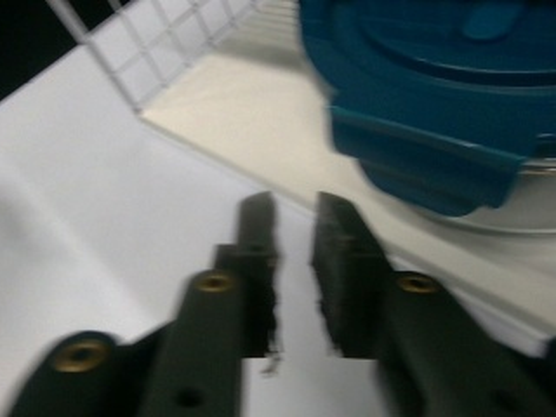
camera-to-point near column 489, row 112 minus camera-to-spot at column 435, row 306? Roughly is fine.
0.02 meters
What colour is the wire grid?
The wire grid is white.
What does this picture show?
A dark two-fingered gripper is held over a white surface, near a container with a clip-on lid and a white wire grid.
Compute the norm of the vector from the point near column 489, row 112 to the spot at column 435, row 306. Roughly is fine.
0.05 meters
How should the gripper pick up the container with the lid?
It should grip the container's body firmly and keep it level, rather than pulling on the lid's clip, which could pop open.
